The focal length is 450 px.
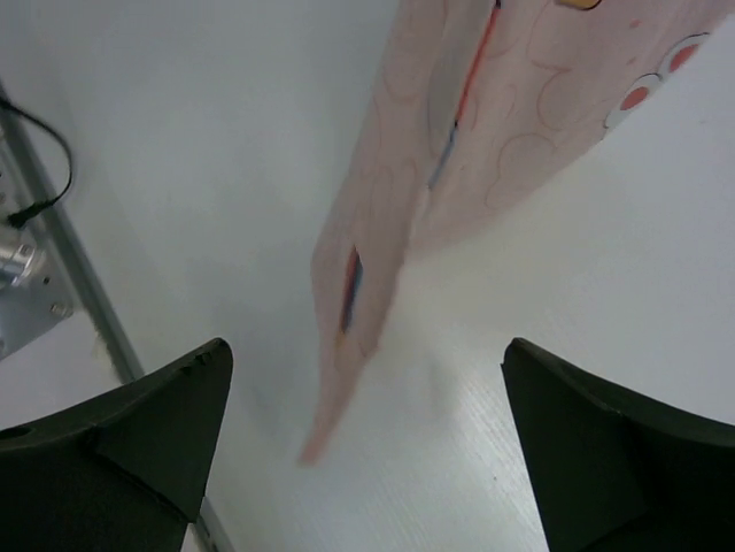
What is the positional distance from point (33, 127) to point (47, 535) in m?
0.49

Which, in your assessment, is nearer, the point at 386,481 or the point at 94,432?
the point at 94,432

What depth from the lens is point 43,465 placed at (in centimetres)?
6.3

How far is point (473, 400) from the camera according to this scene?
1.137ft

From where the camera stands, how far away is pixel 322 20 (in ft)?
1.39

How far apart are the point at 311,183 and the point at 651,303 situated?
0.29 m

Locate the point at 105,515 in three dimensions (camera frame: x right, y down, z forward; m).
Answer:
(-0.047, 0.041, 0.078)

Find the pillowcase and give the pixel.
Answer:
(459, 128)

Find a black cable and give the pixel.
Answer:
(70, 162)

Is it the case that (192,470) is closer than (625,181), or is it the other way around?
(192,470)

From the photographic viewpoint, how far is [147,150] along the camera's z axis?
41.3 centimetres

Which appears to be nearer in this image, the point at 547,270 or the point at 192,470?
the point at 192,470

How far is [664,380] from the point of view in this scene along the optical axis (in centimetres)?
33.6

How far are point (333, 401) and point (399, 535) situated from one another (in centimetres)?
10.9

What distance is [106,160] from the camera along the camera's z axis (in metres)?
0.41

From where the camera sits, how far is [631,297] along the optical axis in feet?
1.15

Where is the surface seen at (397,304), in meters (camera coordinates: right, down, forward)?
(0.020, 0.020, 0.366)

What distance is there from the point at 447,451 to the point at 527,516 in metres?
0.07

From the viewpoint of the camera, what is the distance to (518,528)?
0.33 metres
